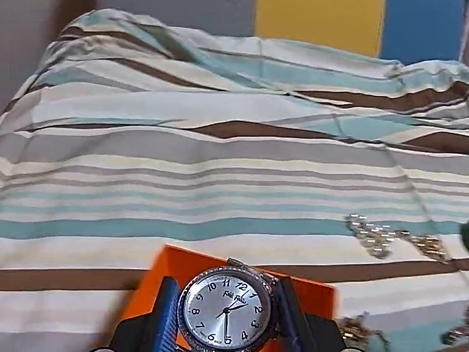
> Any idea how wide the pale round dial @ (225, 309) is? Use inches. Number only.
1.1
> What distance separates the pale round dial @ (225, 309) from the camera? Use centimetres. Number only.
11.5
